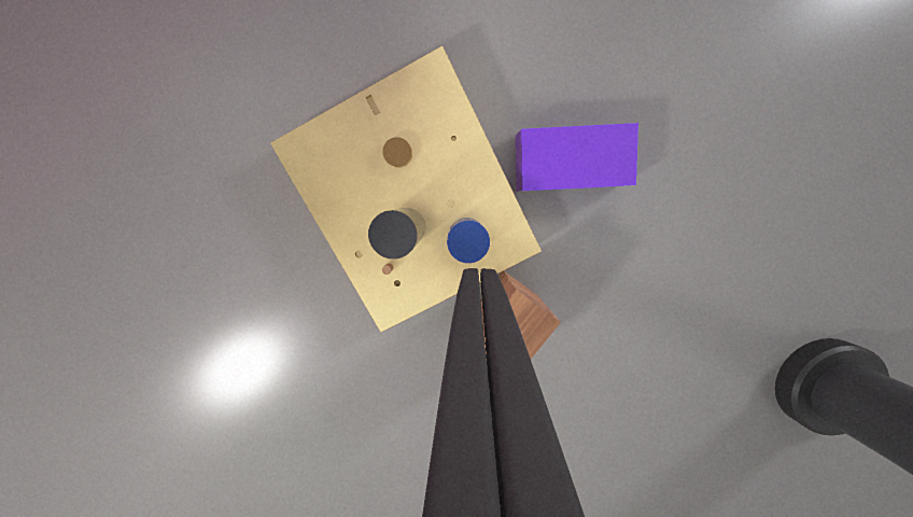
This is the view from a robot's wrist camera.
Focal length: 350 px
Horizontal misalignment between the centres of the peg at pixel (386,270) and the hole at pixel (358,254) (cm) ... 2.7 centimeters
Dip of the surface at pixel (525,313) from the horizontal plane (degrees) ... 0 deg
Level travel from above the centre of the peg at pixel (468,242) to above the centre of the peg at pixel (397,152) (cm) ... 8.5 centimeters
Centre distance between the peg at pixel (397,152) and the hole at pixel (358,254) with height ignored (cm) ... 8.7 centimeters
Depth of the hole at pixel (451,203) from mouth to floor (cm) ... 0.3 centimeters
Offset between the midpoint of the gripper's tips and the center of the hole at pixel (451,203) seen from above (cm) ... 3.0 centimeters
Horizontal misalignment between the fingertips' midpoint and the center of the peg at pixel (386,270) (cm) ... 7.0 centimeters
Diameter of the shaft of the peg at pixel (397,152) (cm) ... 2.2 centimeters
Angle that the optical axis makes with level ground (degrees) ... 80 deg
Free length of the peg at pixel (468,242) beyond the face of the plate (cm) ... 3.9 centimeters
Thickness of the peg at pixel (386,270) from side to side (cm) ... 0.7 centimeters
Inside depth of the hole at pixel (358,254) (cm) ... 0.3 centimeters
